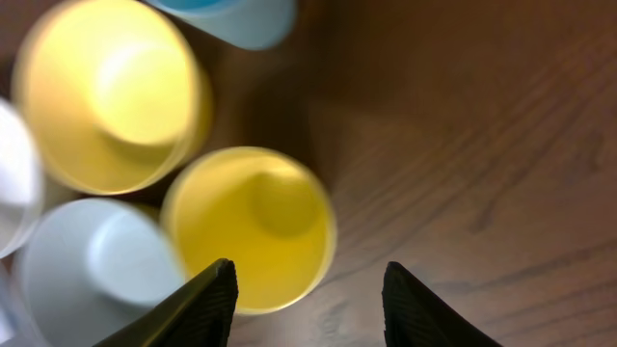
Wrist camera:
Question: Is the separation between the yellow bowl near (112, 94) and the tool tip below 30 cm?
A: No
B: Yes
Answer: B

